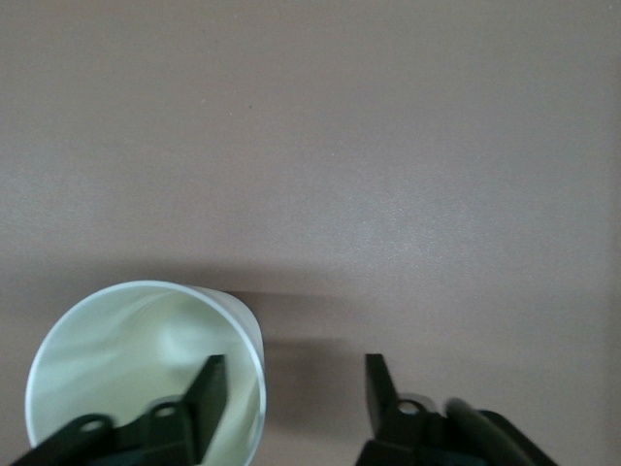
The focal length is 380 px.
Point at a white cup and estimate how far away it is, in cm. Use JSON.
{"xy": [130, 347], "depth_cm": 17.2}
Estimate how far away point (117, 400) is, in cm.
15.6
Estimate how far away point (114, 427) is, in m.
0.113
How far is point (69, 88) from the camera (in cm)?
20.4
